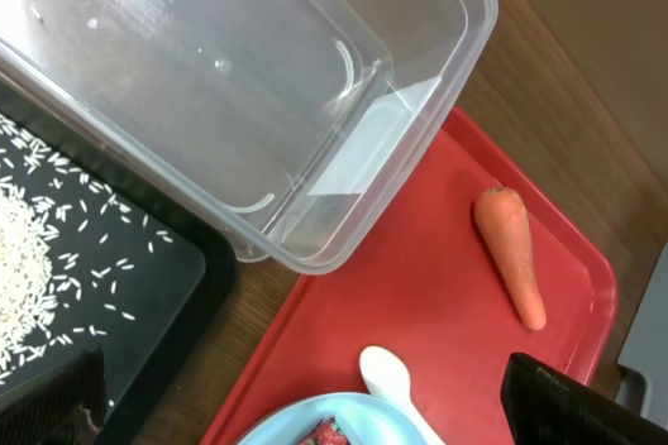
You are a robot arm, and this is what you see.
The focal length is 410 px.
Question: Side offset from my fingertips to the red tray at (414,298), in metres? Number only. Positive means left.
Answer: -0.08

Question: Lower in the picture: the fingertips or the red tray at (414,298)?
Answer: the fingertips

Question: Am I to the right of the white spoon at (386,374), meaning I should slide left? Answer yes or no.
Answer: no

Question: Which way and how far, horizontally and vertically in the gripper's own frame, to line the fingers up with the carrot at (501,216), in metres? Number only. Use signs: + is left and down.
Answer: -0.15, 0.06

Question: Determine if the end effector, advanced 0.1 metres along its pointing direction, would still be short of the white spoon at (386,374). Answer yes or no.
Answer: yes

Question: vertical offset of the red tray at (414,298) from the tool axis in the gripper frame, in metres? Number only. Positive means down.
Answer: 0.12

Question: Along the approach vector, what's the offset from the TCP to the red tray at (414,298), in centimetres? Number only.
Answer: 19

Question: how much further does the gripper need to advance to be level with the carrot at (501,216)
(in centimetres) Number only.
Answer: 21

